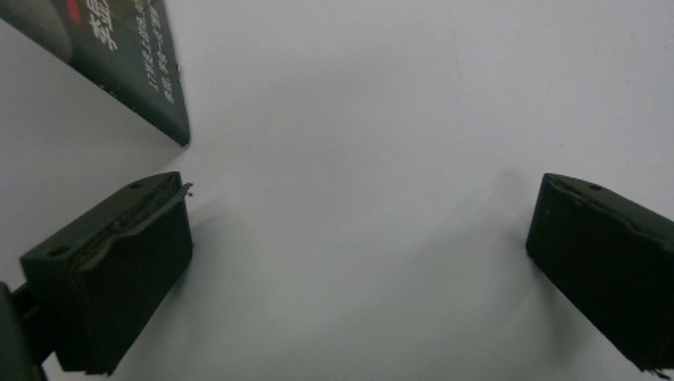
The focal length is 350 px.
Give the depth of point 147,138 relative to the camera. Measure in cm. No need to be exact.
around 11 cm
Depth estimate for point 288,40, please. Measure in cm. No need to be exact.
around 13 cm
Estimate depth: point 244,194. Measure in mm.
around 104 mm
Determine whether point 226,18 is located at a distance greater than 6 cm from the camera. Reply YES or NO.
YES
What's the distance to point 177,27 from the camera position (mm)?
around 128 mm
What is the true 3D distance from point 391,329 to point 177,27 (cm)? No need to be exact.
around 13 cm
